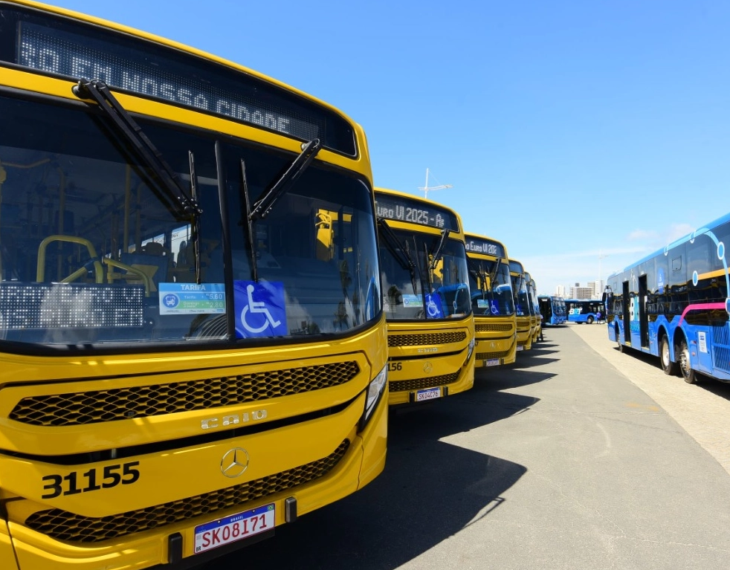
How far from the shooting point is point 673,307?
11630 mm

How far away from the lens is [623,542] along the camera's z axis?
11.8 ft

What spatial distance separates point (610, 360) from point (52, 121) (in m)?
17.6

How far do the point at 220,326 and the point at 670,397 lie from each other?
962cm

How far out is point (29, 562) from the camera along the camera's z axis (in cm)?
207

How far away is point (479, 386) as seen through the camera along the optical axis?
36.6ft

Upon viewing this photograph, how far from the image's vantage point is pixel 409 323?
6297mm

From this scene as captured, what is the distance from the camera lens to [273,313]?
297 cm

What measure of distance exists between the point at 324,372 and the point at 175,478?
101 centimetres

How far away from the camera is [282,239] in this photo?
3183 mm

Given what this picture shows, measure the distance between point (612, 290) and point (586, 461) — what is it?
689 inches

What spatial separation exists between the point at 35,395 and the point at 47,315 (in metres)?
0.38

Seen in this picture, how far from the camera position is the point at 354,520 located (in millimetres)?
4004

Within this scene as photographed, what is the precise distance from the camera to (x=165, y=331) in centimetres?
255

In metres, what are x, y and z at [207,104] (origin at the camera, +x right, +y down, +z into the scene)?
(-0.91, -1.04, 2.98)

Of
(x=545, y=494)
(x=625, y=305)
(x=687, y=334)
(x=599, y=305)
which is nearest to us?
(x=545, y=494)

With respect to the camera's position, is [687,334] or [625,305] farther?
[625,305]

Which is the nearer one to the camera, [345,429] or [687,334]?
[345,429]

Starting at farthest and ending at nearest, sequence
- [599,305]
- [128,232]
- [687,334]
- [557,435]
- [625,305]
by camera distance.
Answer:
[599,305]
[625,305]
[687,334]
[557,435]
[128,232]

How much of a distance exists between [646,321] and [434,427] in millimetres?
10834

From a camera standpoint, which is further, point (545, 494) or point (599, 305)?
point (599, 305)

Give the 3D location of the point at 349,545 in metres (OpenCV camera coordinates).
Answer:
(-0.11, 1.85, 3.59)

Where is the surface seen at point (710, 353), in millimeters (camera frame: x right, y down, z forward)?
(6399, 1268, 9250)
